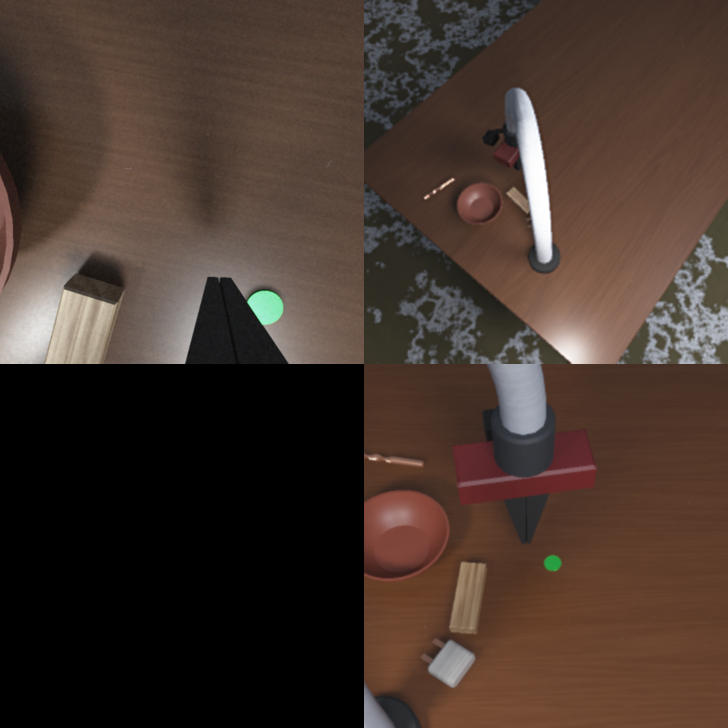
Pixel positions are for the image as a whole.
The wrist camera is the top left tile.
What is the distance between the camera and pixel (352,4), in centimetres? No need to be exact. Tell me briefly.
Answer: About 13cm from the camera.
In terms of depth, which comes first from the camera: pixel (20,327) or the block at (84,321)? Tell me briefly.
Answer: I'd say the block at (84,321).
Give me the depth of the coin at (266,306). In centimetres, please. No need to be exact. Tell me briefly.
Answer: Around 15cm.
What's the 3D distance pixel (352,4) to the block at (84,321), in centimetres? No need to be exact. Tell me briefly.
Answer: About 22cm apart.
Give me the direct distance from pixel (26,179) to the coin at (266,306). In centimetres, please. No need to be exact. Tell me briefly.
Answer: They're about 16cm apart.
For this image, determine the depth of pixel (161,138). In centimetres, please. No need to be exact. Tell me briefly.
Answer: 14cm, roughly.
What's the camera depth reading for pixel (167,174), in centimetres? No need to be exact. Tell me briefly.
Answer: It's roughly 15cm from the lens.
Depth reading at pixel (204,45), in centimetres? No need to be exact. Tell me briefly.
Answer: Pixel (204,45) sits about 14cm away.
